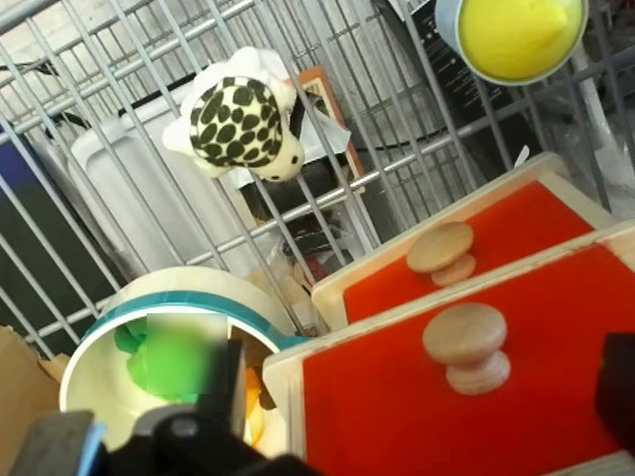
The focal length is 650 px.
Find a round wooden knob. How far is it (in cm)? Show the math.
Location: (466, 334)
Opposite edges: (427, 353), (503, 346)
Apparent size = √((503 − 427)² + (353 − 346)²) = 76 px
True size ≈ 2.1 cm
Distance = focal length × true size ÷ apparent size = 650 × 2.1 ÷ 76 = 18.0 cm
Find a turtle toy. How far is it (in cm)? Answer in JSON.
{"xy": [240, 120], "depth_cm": 29.9}
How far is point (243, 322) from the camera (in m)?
0.314
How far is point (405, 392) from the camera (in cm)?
20.5
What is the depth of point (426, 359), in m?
0.214
